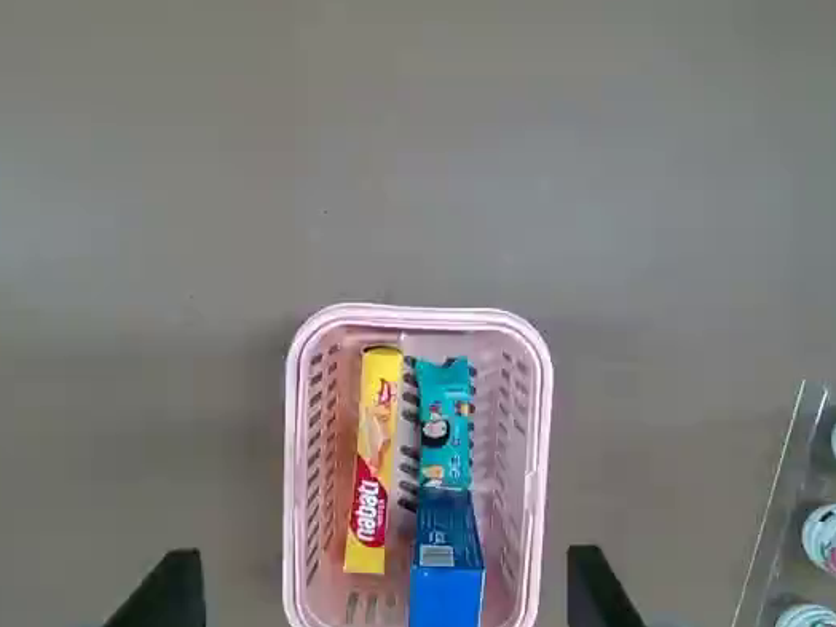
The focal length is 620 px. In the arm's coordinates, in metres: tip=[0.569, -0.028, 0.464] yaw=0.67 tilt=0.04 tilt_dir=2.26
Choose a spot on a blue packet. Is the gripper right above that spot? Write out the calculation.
Blue packet: at (447, 591)
Spot straight below the gripper: (418, 351)
Offset right in the image ≈ 0.023 m
Offset up in the image ≈ -0.160 m
Image right, in the arm's axes = (cos(yaw), sin(yaw)) = (cos(0.67), sin(0.67)) = (0.784, 0.621)
Image up, in the arm's axes = (-sin(yaw), cos(yaw)) = (-0.621, 0.784)
Move = offset right * image right + offset up * image up = 0.023 * (0.784, 0.621) + (-0.160) * (-0.621, 0.784) = (0.117, -0.111) m
Goal = tip + move = (0.569, -0.028) + (0.117, -0.111) = (0.686, -0.139) m
Distance to move = sqrt(0.117^2 + (-0.111)^2) = 0.161 m
Lined up (within 0.02 m)? 0.161 >= 0.02, so no
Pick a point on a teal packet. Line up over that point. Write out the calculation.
Teal packet: at (441, 426)
Spot straight below the gripper: (418, 351)
Offset right in the image ≈ 0.021 m
Offset up in the image ≈ -0.067 m
Image right, in the arm's axes = (cos(yaw), sin(yaw)) = (cos(0.67), sin(0.67)) = (0.784, 0.621)
Image up, in the arm's axes = (-sin(yaw), cos(yaw)) = (-0.621, 0.784)
Move = offset right * image right + offset up * image up = 0.021 * (0.784, 0.621) + (-0.067) * (-0.621, 0.784) = (0.058, -0.039) m
Goal = tip + move = (0.569, -0.028) + (0.058, -0.039) = (0.627, -0.067) m
Distance to move = sqrt(0.058^2 + (-0.039)^2) = 0.070 m
Already lined up (within 0.02 m)? 0.070 >= 0.02, so no
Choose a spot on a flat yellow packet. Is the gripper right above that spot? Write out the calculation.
Flat yellow packet: at (375, 482)
Spot straight below the gripper: (418, 351)
Offset right in the image ≈ -0.036 m
Offset up in the image ≈ -0.102 m
Image right, in the arm's axes = (cos(yaw), sin(yaw)) = (cos(0.67), sin(0.67)) = (0.784, 0.621)
Image up, in the arm's axes = (-sin(yaw), cos(yaw)) = (-0.621, 0.784)
Move = offset right * image right + offset up * image up = -0.036 * (0.784, 0.621) + (-0.102) * (-0.621, 0.784) = (0.035, -0.102) m
Goal = tip + move = (0.569, -0.028) + (0.035, -0.102) = (0.604, -0.130) m
Distance to move = sqrt(0.035^2 + (-0.102)^2) = 0.108 m
Lined up (within 0.02 m)? 0.108 >= 0.02, so no
